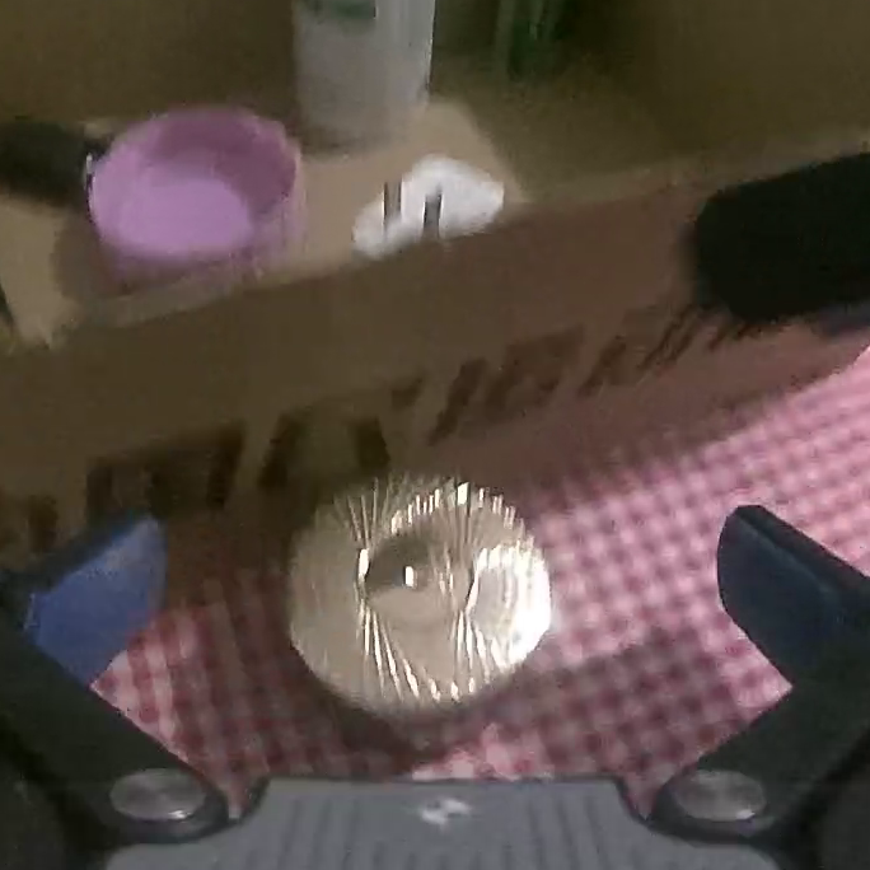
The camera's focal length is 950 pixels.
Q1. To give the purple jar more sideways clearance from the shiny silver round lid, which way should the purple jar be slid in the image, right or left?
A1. left

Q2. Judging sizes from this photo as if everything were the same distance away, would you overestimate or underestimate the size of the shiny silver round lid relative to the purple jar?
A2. overestimate

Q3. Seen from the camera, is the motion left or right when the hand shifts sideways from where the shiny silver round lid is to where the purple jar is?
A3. left

